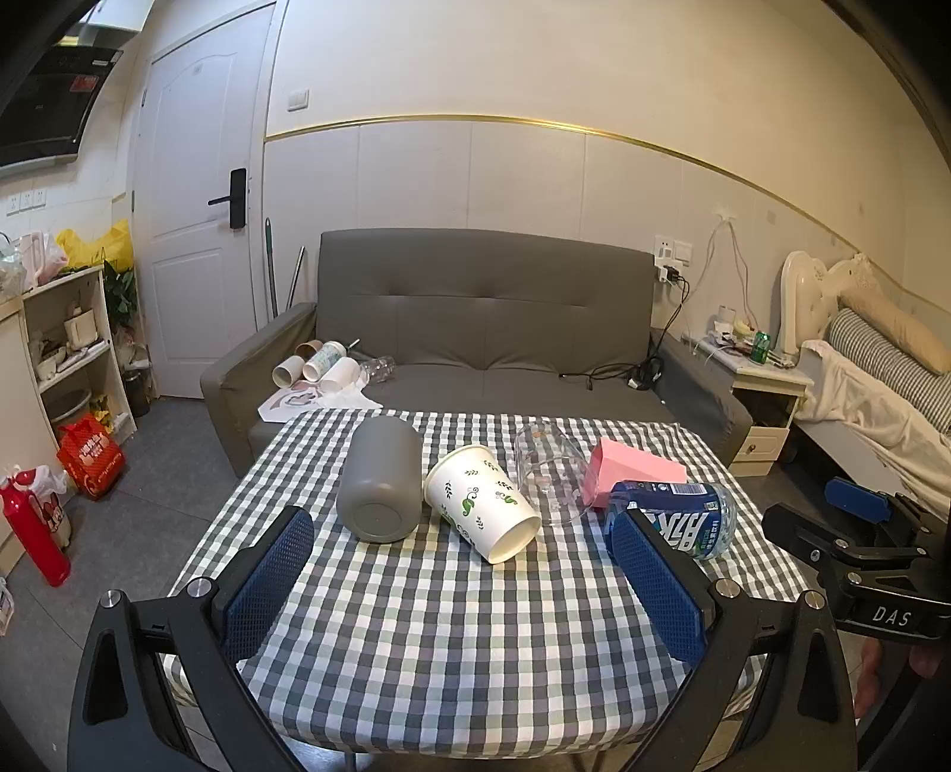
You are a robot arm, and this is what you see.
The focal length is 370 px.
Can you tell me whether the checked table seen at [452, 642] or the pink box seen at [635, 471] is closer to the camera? checked table
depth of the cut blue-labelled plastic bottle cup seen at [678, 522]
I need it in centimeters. 24.0
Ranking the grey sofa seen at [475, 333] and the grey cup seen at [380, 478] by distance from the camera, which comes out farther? grey sofa
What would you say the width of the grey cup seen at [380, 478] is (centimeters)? 6.5
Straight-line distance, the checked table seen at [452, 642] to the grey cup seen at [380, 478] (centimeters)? 13.2
